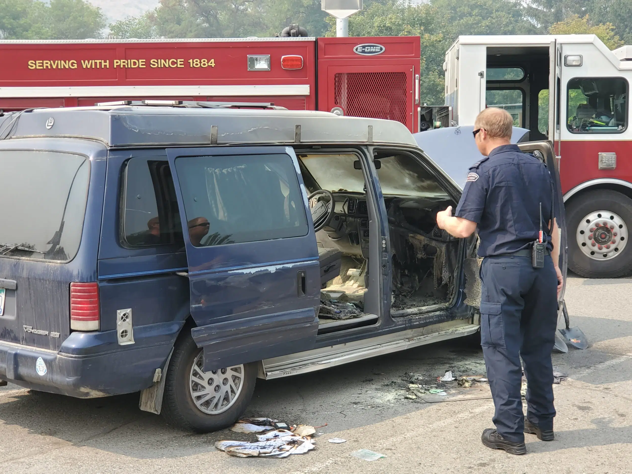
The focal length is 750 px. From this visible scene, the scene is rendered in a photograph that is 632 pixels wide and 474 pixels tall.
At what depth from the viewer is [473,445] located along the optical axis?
4.21 m

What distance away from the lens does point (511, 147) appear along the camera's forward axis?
413 cm

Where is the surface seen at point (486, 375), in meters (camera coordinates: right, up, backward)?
(1.20, -0.97, -5.27)

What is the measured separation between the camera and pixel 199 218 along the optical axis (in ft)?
13.8

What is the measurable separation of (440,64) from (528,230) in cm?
4536

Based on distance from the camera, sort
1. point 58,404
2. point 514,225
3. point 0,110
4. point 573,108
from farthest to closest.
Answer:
point 573,108
point 0,110
point 58,404
point 514,225

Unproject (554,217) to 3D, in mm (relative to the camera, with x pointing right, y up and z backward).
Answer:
(1330, 109, -4184)

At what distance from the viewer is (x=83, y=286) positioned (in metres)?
3.81

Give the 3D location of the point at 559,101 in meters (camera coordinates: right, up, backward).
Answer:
(3.07, 1.71, -9.47)

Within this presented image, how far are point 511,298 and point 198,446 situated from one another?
75.3 inches

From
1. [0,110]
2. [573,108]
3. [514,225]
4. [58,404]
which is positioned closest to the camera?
[514,225]

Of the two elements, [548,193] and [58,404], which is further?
[58,404]

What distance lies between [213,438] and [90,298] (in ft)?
3.71

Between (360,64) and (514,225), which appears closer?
(514,225)

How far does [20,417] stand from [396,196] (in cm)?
331

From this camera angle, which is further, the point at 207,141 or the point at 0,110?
the point at 0,110

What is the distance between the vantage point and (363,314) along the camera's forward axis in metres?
5.55

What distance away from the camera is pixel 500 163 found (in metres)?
4.04

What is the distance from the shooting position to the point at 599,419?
4621mm

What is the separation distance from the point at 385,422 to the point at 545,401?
3.16ft

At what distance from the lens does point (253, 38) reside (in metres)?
8.99

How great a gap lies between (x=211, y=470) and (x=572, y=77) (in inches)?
293

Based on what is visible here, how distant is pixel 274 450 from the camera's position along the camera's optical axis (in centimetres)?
411
